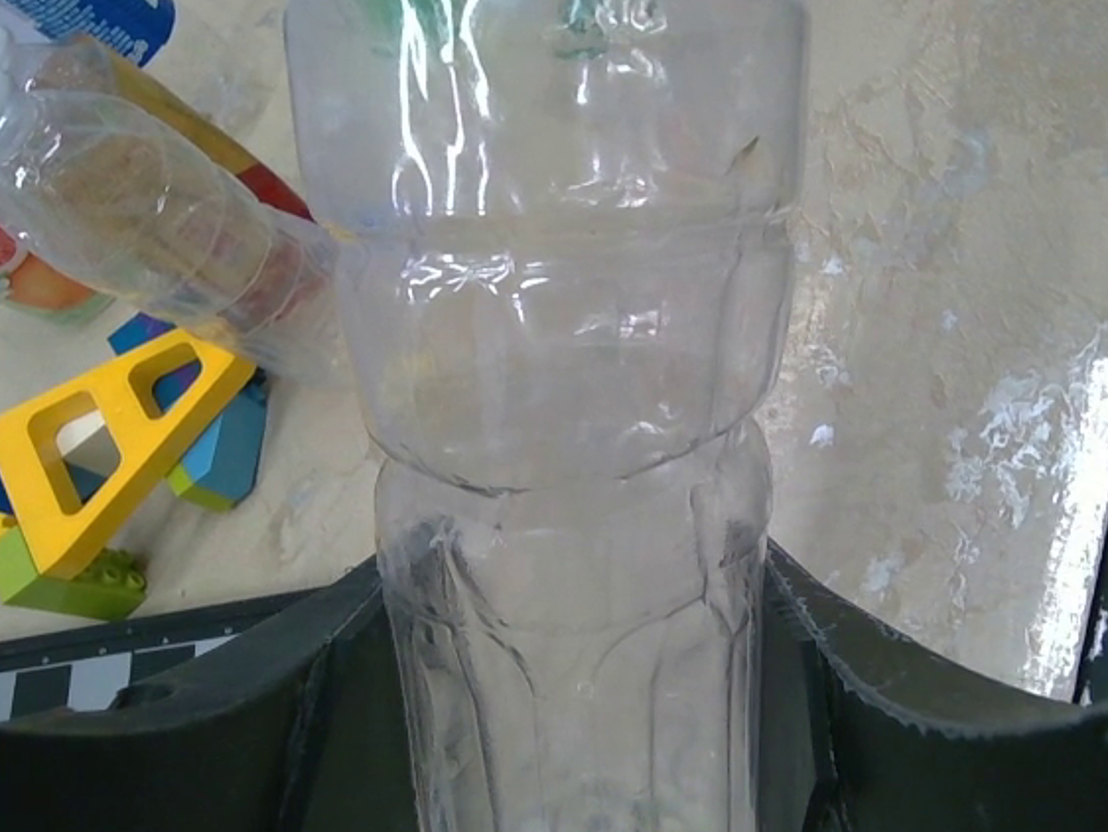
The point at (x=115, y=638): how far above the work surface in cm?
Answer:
About 2.0 cm
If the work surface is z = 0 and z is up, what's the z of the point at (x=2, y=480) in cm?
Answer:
About 6.3 cm
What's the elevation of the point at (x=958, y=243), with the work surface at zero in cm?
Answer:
About 0.0 cm
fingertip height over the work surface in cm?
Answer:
About 17.3 cm
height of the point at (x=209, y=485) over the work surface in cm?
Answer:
About 2.7 cm
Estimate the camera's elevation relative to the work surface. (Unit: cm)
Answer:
About 31.4 cm
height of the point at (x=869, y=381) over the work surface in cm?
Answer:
About 0.0 cm
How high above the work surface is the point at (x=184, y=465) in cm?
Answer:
About 3.6 cm
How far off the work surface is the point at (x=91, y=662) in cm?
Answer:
About 2.0 cm
